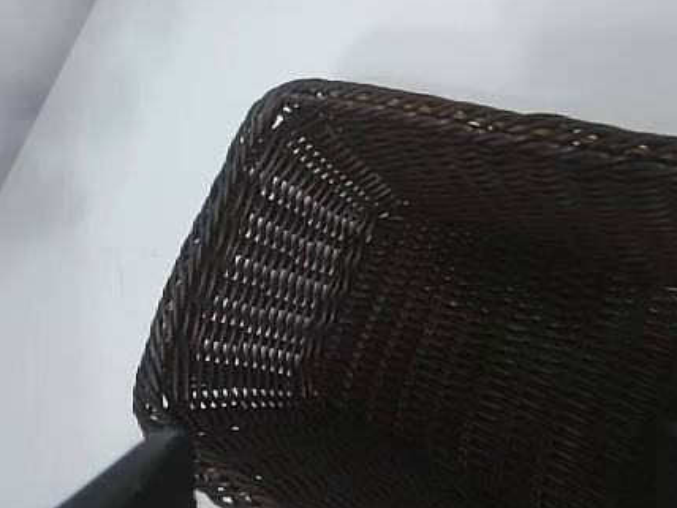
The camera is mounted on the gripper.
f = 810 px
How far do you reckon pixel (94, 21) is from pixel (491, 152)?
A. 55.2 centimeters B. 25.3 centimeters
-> A
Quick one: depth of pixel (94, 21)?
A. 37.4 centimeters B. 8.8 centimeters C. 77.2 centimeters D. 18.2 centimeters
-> C
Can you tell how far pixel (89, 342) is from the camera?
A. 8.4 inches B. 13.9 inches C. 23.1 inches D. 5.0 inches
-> C
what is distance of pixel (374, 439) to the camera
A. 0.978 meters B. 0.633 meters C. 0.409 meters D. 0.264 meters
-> C
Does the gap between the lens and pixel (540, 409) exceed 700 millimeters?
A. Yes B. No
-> B
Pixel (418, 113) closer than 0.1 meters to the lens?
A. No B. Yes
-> A
